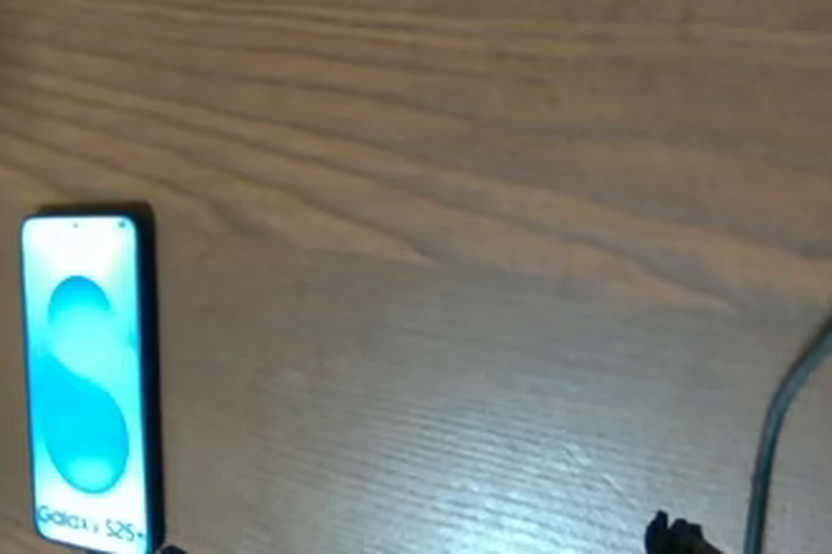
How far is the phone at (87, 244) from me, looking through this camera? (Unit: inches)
14.4 in.

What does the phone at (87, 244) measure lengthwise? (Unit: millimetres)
156 mm.

